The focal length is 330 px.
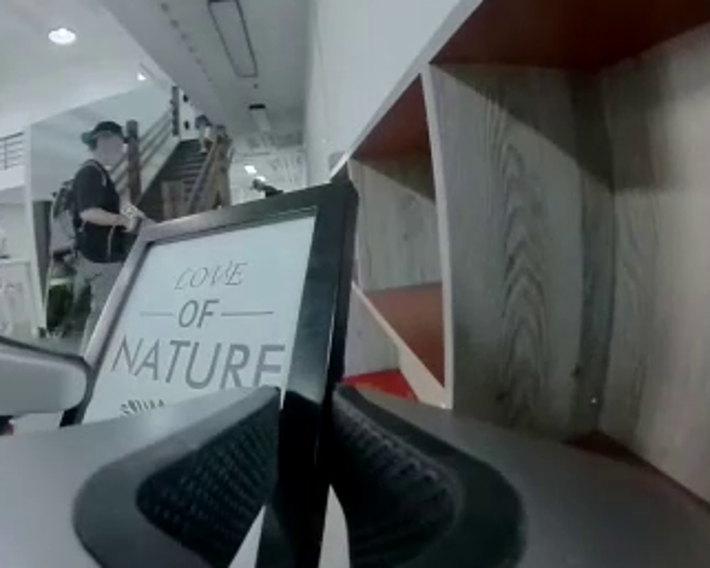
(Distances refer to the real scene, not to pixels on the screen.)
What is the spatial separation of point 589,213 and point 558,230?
30mm

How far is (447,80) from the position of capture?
0.18 metres

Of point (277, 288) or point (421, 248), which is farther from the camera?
point (421, 248)

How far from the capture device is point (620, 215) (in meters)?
0.20

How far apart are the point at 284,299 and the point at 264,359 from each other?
0.079ft

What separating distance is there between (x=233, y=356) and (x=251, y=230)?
5.6cm

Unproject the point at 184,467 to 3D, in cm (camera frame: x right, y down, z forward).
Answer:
(-3.6, 4.1, 6.4)

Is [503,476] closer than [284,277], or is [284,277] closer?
[503,476]

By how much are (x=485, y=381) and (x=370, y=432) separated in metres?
0.14

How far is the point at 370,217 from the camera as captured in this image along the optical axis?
19.44 inches

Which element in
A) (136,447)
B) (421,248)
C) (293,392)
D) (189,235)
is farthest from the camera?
(421,248)

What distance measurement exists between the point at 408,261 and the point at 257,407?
43.9 cm

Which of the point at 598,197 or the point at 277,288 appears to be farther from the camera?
the point at 598,197

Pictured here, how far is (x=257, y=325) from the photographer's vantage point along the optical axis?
0.417ft

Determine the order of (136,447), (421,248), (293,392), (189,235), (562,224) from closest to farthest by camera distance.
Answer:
1. (136,447)
2. (293,392)
3. (189,235)
4. (562,224)
5. (421,248)

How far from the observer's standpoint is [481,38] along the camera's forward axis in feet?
0.50

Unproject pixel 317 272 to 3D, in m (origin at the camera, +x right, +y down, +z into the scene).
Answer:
(-0.014, -0.004, 0.129)

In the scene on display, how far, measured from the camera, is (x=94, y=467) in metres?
0.05

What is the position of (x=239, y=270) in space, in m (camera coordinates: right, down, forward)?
(-0.049, -0.005, 0.138)

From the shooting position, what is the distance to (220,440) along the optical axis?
76 millimetres

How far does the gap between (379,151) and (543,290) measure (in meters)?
0.31

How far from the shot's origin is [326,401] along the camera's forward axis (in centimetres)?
11.2

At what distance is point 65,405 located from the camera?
0.12 metres
